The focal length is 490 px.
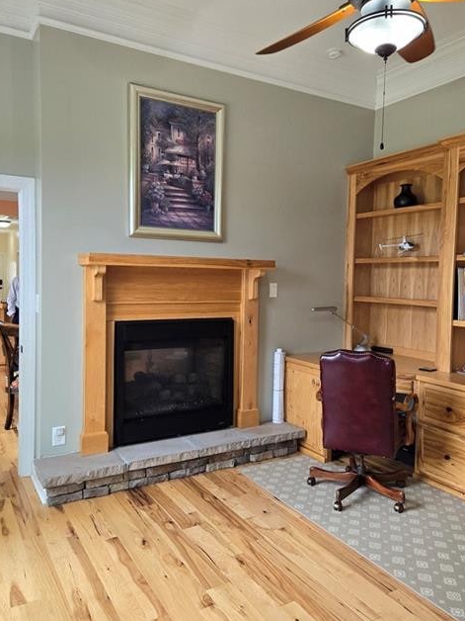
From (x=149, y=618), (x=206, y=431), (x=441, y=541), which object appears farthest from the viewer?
(x=206, y=431)

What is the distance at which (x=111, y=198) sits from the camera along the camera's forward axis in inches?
134

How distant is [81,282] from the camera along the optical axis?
3323 millimetres

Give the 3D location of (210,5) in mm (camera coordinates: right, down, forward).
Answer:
(-145, -2046, 3272)

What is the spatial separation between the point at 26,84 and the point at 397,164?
2.80 metres

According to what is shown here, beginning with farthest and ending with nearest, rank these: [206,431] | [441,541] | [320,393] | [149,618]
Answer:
1. [206,431]
2. [320,393]
3. [441,541]
4. [149,618]

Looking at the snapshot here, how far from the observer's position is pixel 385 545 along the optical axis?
102 inches

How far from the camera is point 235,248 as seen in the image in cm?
392

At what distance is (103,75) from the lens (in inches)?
131

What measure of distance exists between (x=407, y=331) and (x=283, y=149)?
189 cm

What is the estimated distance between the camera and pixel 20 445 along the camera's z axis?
11.2 ft

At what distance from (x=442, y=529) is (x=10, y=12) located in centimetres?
410

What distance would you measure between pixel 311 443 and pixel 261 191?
2080mm

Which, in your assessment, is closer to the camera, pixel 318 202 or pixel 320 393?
pixel 320 393

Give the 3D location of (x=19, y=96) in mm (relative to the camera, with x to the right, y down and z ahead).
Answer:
(-1411, -1417, 3269)

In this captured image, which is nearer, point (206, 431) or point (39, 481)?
point (39, 481)

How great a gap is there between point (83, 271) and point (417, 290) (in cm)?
270

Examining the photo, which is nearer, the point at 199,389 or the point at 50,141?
the point at 50,141

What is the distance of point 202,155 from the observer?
371 centimetres

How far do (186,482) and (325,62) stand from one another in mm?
3455

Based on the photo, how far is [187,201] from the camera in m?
3.67

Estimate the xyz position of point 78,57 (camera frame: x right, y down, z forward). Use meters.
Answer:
(-1.02, -1.67, 3.24)

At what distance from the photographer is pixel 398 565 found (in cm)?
241
